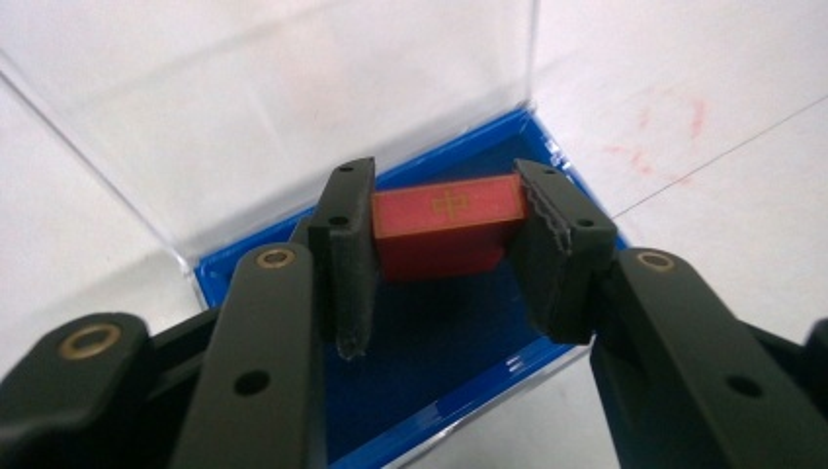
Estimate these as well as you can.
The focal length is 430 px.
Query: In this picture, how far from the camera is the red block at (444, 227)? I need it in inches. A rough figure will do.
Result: ~4 inches
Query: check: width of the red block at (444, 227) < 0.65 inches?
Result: No
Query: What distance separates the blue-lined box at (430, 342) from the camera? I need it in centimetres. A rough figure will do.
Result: ~13 centimetres
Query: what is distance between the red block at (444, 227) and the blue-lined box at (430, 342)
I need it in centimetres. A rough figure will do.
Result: ~5 centimetres
